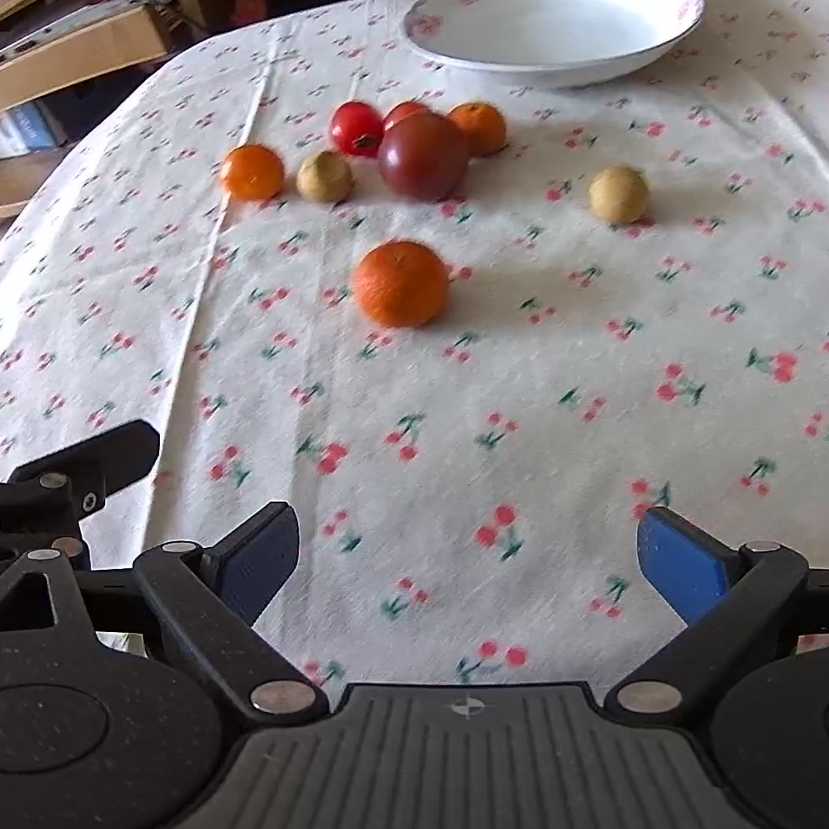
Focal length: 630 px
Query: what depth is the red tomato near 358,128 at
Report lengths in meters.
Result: It's about 0.297 meters away.
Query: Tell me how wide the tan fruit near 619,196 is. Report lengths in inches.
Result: 1.0 inches wide.
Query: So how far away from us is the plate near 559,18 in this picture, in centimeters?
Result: Roughly 36.6 centimeters from the viewpoint.
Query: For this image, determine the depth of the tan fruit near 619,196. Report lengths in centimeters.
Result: It's about 24.1 centimeters away.
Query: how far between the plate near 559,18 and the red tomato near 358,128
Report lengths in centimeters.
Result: 17.3 centimeters
